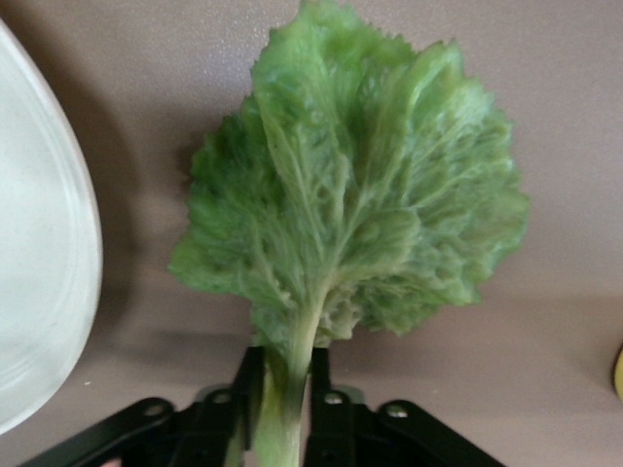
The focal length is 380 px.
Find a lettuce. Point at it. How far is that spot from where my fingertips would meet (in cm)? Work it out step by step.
Where the fingertips would meet: pixel (288, 372), depth ≈ 16.4 cm
Lettuce: pixel (355, 198), depth ≈ 11.9 cm
Ahead = object depth − fingertip depth = 11.9 − 16.4 = -4.5 cm
Right of the fingertips ≈ 2.4 cm
Down from the fingertips ≈ -7.1 cm
Distance = √(ahead² + right² + down²) = √((-4.5)² + 2.4² + (-7.1)²) = 8.7 cm
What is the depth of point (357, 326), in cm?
16.0
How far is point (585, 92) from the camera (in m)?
0.13
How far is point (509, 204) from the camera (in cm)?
13.4
